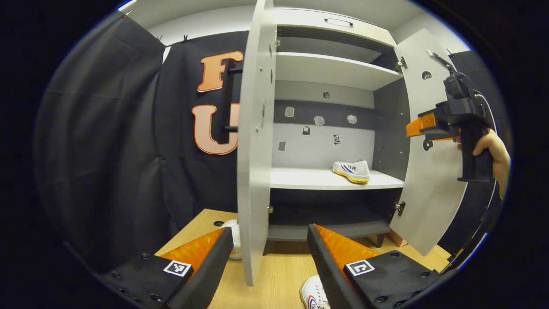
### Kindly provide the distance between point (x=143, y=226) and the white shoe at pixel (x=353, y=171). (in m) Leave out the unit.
1.078

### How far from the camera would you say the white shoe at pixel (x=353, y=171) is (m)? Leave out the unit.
0.494

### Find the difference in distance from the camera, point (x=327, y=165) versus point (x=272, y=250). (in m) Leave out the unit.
0.233

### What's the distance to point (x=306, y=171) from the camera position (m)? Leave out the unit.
0.690

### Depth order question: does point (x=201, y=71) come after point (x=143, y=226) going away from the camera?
Yep

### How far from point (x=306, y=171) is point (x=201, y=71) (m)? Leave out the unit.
0.895

